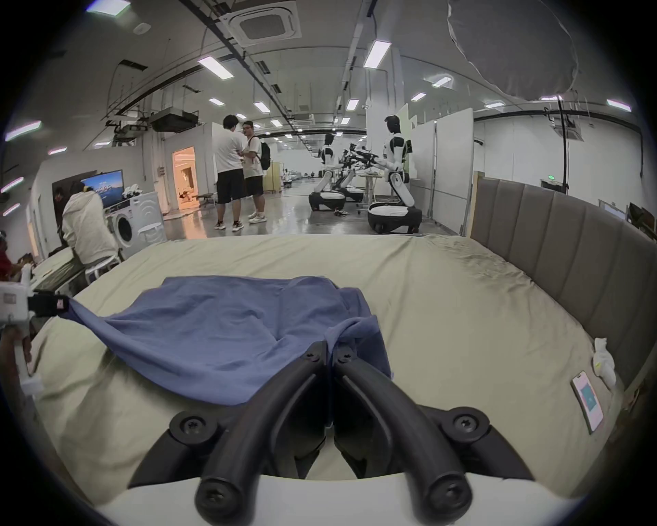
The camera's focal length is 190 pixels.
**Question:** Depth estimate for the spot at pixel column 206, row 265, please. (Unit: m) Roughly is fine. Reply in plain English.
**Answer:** The depth of the spot at pixel column 206, row 265 is 0.6 m.

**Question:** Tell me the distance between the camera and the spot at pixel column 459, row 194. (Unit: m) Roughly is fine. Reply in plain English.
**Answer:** From where the picture was taken, the spot at pixel column 459, row 194 is about 2.2 m away.

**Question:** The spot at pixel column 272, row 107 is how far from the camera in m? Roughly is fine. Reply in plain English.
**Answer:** From the lens, the spot at pixel column 272, row 107 is about 6.1 m away.

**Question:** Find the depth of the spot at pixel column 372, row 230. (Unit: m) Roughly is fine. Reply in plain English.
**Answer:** The scene depth at the spot at pixel column 372, row 230 is 2.6 m.

